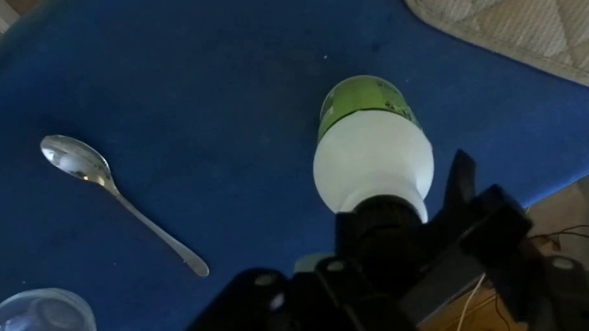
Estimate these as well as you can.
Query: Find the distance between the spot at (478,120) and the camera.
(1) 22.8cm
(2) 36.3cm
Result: (2) 36.3cm
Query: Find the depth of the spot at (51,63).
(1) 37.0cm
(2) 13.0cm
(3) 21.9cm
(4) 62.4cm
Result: (1) 37.0cm
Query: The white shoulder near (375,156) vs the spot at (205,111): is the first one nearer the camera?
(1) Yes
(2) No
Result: (1) Yes
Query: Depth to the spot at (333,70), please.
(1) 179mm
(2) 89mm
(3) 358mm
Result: (3) 358mm
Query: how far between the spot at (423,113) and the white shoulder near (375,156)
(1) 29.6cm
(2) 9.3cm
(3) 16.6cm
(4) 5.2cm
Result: (3) 16.6cm
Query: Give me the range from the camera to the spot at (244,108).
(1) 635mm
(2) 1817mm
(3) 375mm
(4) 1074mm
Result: (3) 375mm
